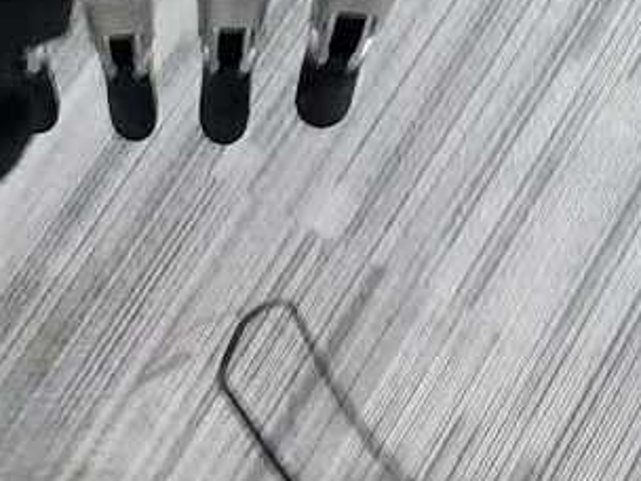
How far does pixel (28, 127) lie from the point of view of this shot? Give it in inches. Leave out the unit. 2.4
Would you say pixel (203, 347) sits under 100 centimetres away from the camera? yes
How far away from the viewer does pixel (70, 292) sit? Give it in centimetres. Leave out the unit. 58.3
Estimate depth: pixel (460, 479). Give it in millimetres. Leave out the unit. 573
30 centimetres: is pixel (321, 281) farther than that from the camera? yes
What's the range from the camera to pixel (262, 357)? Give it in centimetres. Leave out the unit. 58.0
